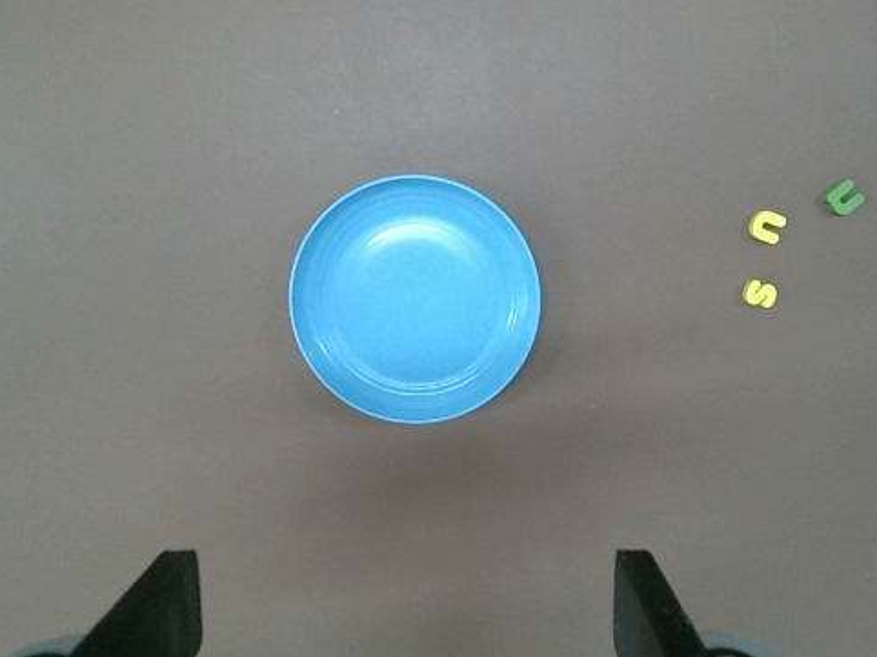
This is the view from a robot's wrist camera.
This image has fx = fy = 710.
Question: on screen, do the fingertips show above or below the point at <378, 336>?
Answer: In the image, the fingertips are below the point at <378, 336>.

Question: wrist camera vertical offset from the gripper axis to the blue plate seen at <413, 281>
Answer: A correction of 41 mm up.

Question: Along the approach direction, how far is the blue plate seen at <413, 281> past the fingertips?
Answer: Looks like 412 mm.

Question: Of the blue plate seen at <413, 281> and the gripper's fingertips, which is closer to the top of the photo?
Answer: The blue plate seen at <413, 281> is nearer the top of the photo than the gripper's fingertips.

